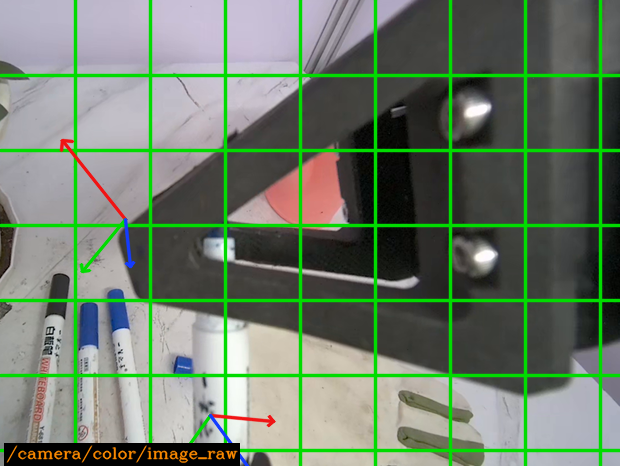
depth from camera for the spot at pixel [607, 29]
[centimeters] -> 5.9cm from the camera.
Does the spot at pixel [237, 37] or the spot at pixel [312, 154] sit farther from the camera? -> My answer is the spot at pixel [237, 37].
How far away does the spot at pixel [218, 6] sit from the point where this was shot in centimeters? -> It's about 52.9cm away.
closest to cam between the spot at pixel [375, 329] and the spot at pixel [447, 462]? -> The spot at pixel [375, 329] is in front.
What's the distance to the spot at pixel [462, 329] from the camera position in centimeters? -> Close to 7.0cm.
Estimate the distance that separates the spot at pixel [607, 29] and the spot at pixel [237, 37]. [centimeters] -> 61.0cm or so.
